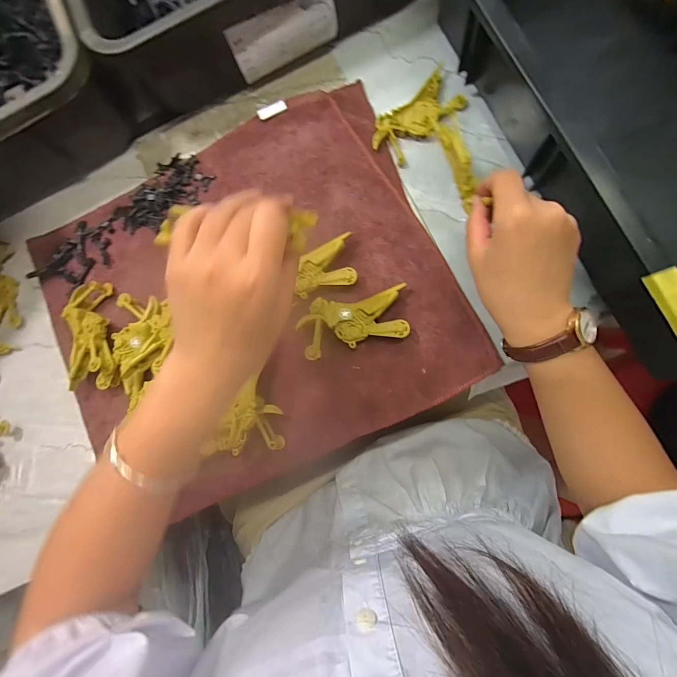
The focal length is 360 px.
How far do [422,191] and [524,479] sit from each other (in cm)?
34.8

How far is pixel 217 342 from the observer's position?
0.209 m

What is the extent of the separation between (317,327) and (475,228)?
155 mm

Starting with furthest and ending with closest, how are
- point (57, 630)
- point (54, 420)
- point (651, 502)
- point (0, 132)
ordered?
point (54, 420), point (0, 132), point (651, 502), point (57, 630)

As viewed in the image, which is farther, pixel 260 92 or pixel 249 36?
pixel 260 92

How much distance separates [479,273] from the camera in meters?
0.266

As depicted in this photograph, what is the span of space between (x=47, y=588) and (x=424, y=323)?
336 mm

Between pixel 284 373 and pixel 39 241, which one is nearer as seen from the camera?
pixel 284 373

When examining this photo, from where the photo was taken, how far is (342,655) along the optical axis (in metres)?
0.200

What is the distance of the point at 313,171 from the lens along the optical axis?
0.373 m

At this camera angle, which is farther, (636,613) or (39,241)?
(39,241)

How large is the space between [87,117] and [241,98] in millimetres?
159

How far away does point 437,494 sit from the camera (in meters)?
0.393

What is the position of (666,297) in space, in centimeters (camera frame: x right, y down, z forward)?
(21.2, -2.7, 23.5)

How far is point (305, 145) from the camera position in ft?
1.234

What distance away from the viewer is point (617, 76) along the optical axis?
339 mm

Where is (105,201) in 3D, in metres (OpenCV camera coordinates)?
(-0.260, -0.153, 0.405)

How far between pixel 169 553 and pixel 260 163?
0.476 m

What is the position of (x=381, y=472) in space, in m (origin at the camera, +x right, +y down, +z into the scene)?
(0.051, 0.156, 0.423)

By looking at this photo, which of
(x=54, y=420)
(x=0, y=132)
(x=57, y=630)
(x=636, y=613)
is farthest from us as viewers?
(x=54, y=420)

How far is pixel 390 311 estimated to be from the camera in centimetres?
33.7

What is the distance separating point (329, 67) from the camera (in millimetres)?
388

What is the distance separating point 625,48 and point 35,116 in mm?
537
